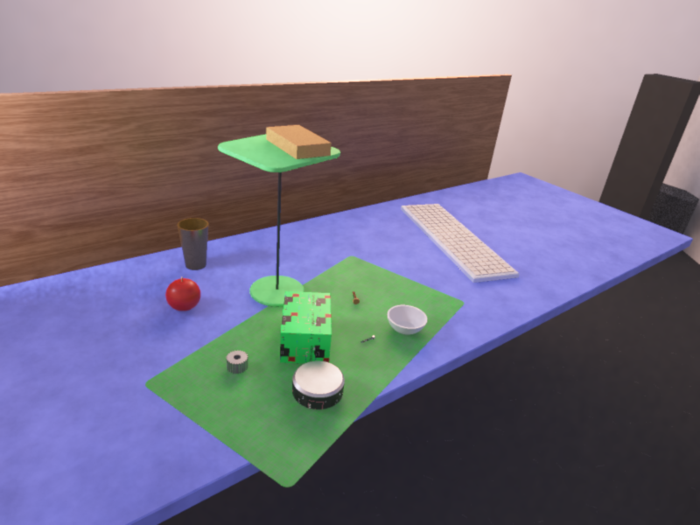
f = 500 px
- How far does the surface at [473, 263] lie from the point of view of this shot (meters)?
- approximately 1.25 m
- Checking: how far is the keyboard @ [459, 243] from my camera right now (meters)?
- approximately 1.34 m
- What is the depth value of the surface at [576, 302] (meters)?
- approximately 1.20 m
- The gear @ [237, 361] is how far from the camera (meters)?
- approximately 0.85 m
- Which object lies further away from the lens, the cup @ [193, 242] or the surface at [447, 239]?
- the surface at [447, 239]
